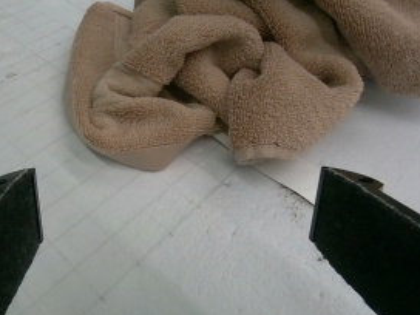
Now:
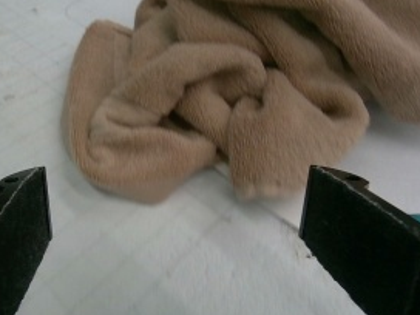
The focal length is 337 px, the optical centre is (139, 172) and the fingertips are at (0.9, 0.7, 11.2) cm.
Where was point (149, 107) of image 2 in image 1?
[151, 76]
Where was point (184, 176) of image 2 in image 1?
[185, 143]
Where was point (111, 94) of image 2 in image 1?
[113, 67]
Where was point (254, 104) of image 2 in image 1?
[252, 73]
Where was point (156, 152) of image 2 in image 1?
[158, 119]
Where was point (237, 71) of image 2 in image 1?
[235, 41]
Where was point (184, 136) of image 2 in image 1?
[184, 105]
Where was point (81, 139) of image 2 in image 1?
[83, 109]
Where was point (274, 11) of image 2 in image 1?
out of view
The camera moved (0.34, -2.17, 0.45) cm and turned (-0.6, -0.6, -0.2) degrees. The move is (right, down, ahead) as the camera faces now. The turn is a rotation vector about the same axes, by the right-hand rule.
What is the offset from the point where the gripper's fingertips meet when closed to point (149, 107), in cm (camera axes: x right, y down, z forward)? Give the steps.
In image 1: (151, 76)
Lens distortion: small
With the camera's turn undone = (151, 76) rotated by (0.6, 0.6, 0.2) degrees = (155, 72)
Parallax in y = 72 - 107 = -35 px
Pixels from centre = 72 - 172 = -100 px
Depth = (focal length × move down - pixels from centre × move ahead) / parallax = (337 × (-2.17) - (-100) × 0.45) / (-35) = (-731.29 - (-45)) / (-35) = -686.29 / (-35) = 19.6 cm
Right of the camera = (x - centre x) × depth / focal length = (149 - 139) × 19.6 / 337 = 0.6 cm
Down from the camera = (y - centre y) × depth / focal length = (107 - 172) × 19.6 / 337 = -3.8 cm
From the fingertips = (right, down, depth) - fingertips = (0.6, -3.8, 19.6) - (0.9, 0.7, 11.2) = (-0.3, -4.5, 8.4) cm
Would closing now pinch that exact spot? no
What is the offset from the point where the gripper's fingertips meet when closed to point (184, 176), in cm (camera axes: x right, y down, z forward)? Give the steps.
In image 1: (185, 143)
Lens distortion: small
With the camera's turn undone = (185, 143) rotated by (0.6, 0.6, 0.2) degrees = (189, 140)
Parallax in y = 140 - 176 = -36 px
Pixels from centre = 140 - 172 = -32 px
Depth = (focal length × move down - pixels from centre × move ahead) / parallax = (337 × (-2.17) - (-32) × 0.45) / (-36) = (-731.29 - (-14.4)) / (-36) = -716.89 / (-36) = 19.9 cm
Right of the camera = (x - centre x) × depth / focal length = (184 - 139) × 19.9 / 337 = 2.7 cm
Down from the camera = (y - centre y) × depth / focal length = (176 - 172) × 19.9 / 337 = 0.2 cm
From the fingertips = (right, down, depth) - fingertips = (2.7, 0.2, 19.9) - (0.9, 0.7, 11.2) = (1.8, -0.5, 8.7) cm
Would closing now pinch that exact spot? no
